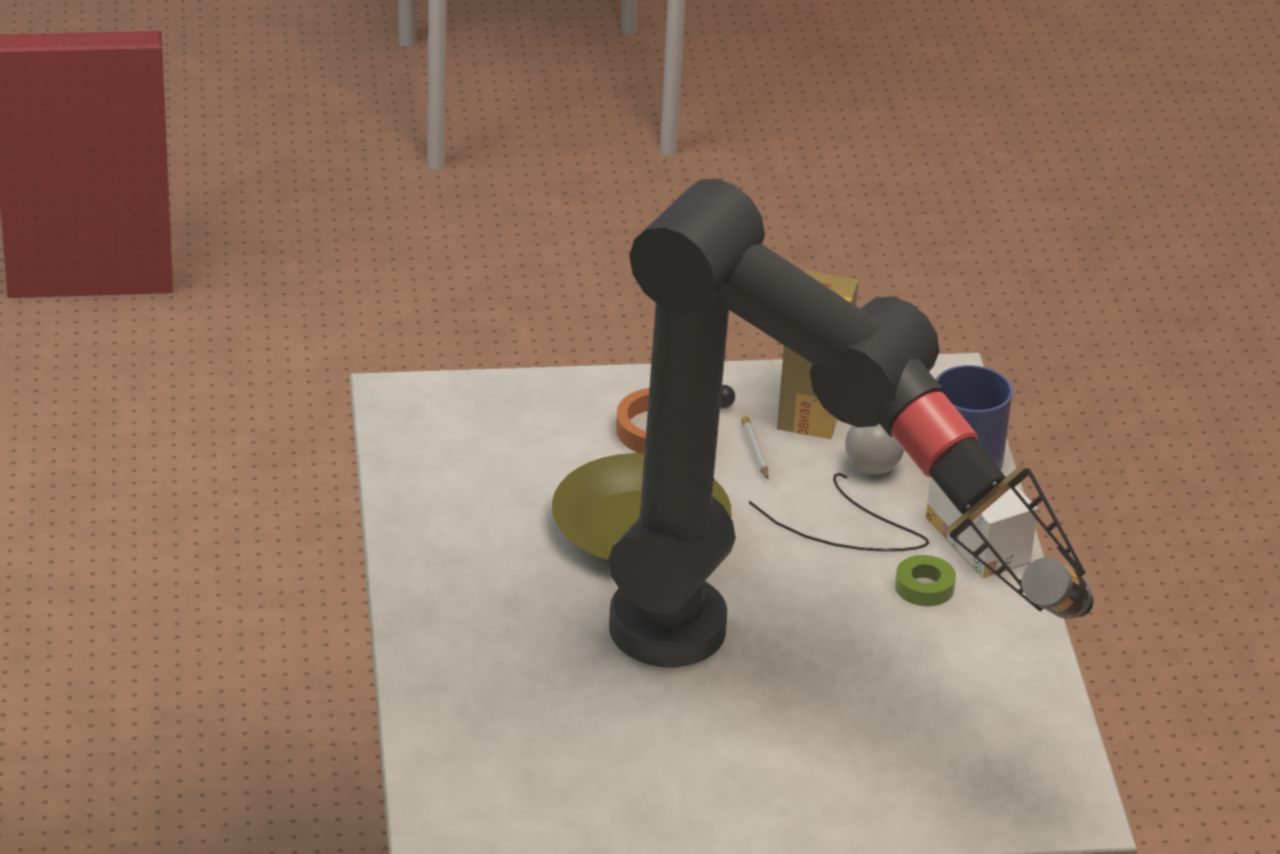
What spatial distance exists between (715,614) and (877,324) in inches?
15.18

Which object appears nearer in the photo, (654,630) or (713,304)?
(713,304)

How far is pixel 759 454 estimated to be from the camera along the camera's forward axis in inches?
159.97

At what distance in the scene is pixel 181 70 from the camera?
6.027m

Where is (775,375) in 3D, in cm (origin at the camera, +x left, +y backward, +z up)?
(-15.7, -420.0, 6.0)

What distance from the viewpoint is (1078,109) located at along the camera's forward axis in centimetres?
604.5

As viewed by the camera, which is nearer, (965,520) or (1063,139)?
(965,520)

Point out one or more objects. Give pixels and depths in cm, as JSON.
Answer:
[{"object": "pencil", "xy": [755, 446], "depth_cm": 407.5}]

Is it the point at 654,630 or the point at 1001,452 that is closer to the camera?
the point at 654,630

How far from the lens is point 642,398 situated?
4.120m

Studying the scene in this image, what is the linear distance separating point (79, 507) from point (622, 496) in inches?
52.53

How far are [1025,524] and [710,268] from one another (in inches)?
24.22

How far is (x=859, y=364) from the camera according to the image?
3.584 m

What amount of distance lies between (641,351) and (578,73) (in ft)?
2.605

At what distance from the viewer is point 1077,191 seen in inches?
230.15

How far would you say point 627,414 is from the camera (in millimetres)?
4101

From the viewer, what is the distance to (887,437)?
4017 millimetres

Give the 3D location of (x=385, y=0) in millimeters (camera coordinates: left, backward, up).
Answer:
(437, -6235, 733)
